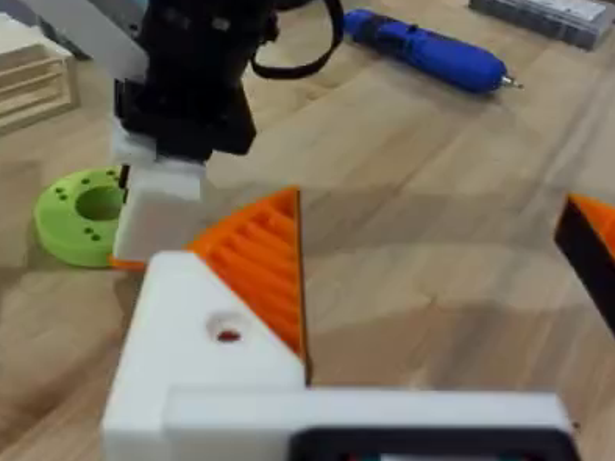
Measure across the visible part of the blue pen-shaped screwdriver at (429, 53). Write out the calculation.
True size ≈ 4.6 cm
Edge pixels: (423, 73), (437, 33)
Size in pixels = √((437 − 423)² + (73 − 33)²) = 42 px
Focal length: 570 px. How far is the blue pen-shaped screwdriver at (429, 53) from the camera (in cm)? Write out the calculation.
Depth = focal length × true size ÷ size in pixels = 570 × 4.6 ÷ 42 = 62.4 cm
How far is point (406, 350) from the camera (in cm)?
34.7
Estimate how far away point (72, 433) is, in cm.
28.3
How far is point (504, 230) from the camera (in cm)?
44.9
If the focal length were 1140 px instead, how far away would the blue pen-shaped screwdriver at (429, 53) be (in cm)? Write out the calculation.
Depth = focal length × true size ÷ size in pixels = 1140 × 4.6 ÷ 42 = 124.9 cm
